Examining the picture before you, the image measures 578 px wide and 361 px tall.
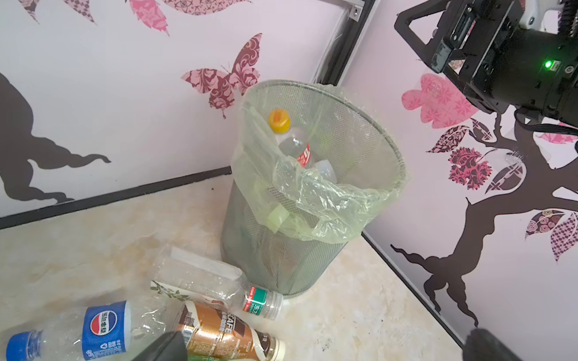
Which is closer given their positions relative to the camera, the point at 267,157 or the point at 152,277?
the point at 267,157

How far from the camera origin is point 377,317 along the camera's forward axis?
1.908 feet

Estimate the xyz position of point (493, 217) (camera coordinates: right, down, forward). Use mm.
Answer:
(419, 72, 560)

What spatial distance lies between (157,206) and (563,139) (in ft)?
2.432

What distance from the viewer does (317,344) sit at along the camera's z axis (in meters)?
0.506

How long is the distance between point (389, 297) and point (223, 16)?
0.616m

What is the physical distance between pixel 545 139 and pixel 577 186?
8.9 centimetres

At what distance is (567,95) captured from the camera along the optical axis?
192 millimetres

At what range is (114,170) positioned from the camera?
0.598m

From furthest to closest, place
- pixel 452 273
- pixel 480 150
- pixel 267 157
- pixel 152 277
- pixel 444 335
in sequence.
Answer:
pixel 452 273, pixel 444 335, pixel 480 150, pixel 152 277, pixel 267 157

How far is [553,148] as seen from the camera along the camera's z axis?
46.5cm

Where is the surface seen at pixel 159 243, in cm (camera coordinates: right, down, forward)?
(-22.4, 10.3, 54.9)

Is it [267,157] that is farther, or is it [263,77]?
[263,77]

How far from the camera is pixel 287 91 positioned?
0.516 meters

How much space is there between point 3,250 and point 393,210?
0.721m

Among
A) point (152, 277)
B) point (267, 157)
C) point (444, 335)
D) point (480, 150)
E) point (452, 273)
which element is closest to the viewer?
point (267, 157)

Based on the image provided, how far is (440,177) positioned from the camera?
626 mm

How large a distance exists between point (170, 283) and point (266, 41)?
0.463m

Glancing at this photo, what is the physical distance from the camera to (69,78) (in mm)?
466

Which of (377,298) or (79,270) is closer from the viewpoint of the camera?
(79,270)

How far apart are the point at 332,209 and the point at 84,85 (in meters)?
0.420

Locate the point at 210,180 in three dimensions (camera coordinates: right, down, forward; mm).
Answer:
(-174, -1, 698)

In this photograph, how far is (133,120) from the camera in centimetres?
56.6
